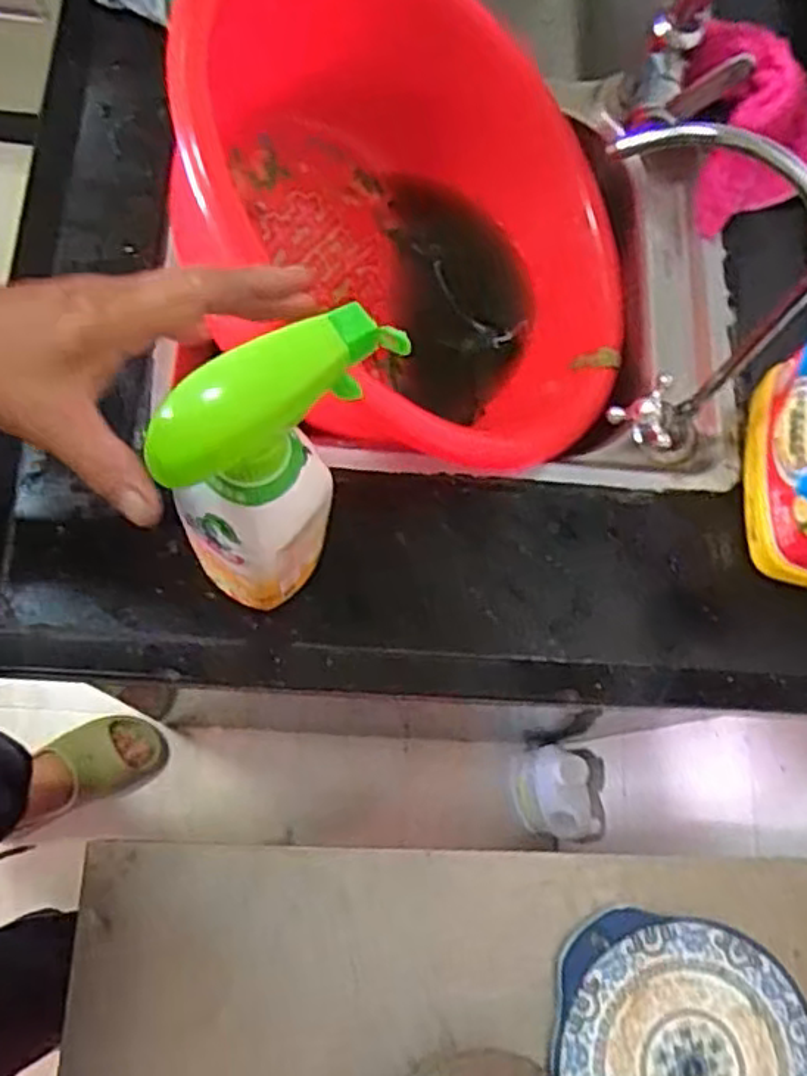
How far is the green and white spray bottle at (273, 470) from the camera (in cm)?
42.4
